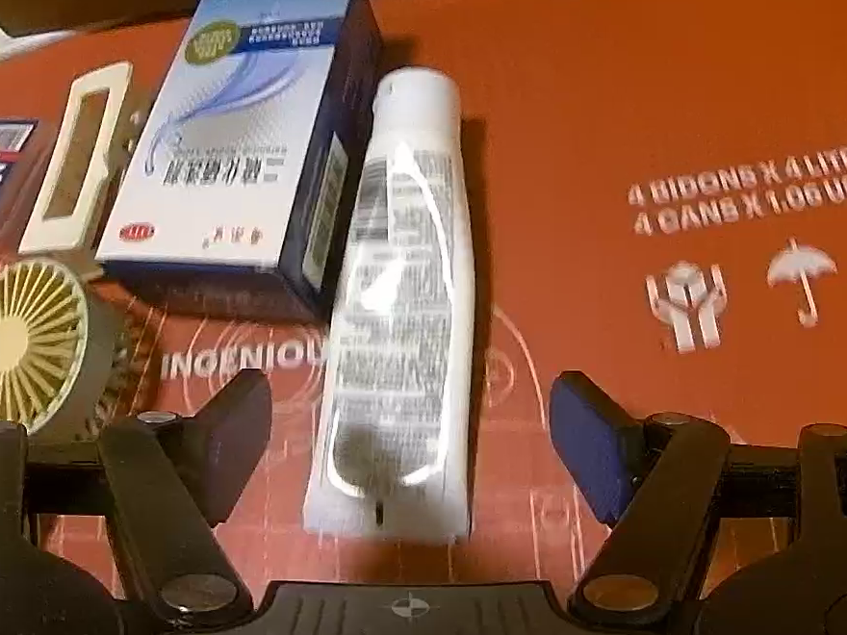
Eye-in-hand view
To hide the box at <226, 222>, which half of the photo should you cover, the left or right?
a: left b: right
a
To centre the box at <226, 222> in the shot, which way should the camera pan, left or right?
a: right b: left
b
